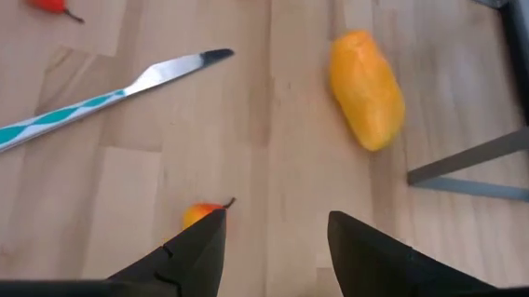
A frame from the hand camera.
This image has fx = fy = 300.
If the robot kept only the right half of the image, would the fruit at 365,87 still be visible?
Answer:
yes
If the fruit at 365,87 were pushed directly toward the centre of the photo, which way would it move in the image, left or right?
Answer:
left
